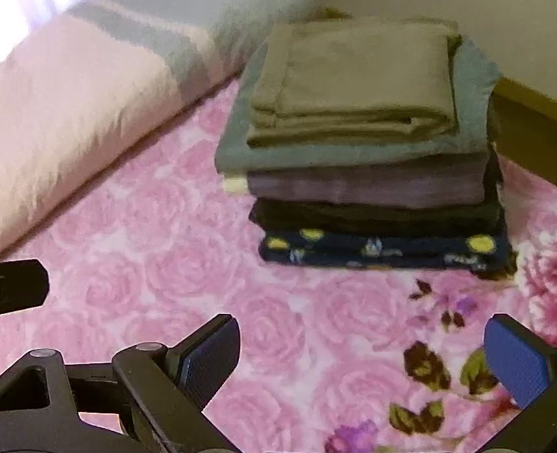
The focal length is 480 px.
camera to pixel 258,178 distance pls
Options: 518 millimeters | 738 millimeters
=> 518 millimeters
Depth reading at pixel 414,312?
Options: 1130 millimeters | 517 millimeters | 2466 millimeters
=> 517 millimeters
Say the depth of pixel 205,149.
Options: 535 millimeters | 356 millimeters | 804 millimeters | 237 millimeters
=> 804 millimeters
Estimate depth: pixel 500,301.
Options: 492 millimeters | 273 millimeters
=> 492 millimeters
Is the separation between pixel 226,275 and the camera under 1500 millimeters?
Options: Yes | No
=> Yes
Please identify which of pixel 60,133 and pixel 399,315 is nearest the camera.
Options: pixel 399,315 | pixel 60,133
=> pixel 399,315
